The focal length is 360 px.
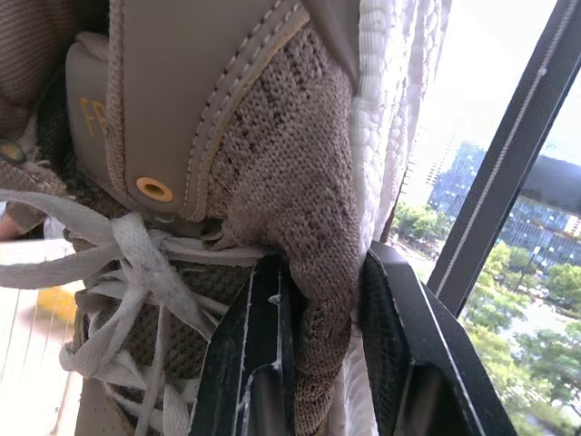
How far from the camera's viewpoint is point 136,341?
10.2 centimetres

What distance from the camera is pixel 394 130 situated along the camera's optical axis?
0.095 m

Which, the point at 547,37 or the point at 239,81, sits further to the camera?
the point at 547,37

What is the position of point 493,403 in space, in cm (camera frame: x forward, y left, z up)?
(5.7, -3.3, -3.0)

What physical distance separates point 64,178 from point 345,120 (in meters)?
0.081

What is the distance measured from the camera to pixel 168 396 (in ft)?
0.323

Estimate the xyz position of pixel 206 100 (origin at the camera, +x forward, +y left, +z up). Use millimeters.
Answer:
(67, 16, 22)

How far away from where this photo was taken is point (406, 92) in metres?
0.099

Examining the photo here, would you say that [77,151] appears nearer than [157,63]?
No

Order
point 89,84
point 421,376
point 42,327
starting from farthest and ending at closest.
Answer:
1. point 42,327
2. point 89,84
3. point 421,376

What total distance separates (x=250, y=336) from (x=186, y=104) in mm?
45

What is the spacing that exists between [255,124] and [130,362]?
0.079m

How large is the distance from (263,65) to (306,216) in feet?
0.095

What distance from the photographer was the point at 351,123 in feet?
0.248

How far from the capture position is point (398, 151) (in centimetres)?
9.8

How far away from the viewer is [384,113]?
8.1 cm

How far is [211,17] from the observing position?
0.062 metres

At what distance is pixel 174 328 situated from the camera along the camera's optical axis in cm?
9.6

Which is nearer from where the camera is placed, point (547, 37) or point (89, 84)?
point (89, 84)

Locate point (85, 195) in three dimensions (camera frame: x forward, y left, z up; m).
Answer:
(0.099, 0.057, 0.006)

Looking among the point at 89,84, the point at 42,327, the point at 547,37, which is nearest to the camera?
the point at 89,84

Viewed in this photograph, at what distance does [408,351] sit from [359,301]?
2.2 cm

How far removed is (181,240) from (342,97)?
0.176 ft
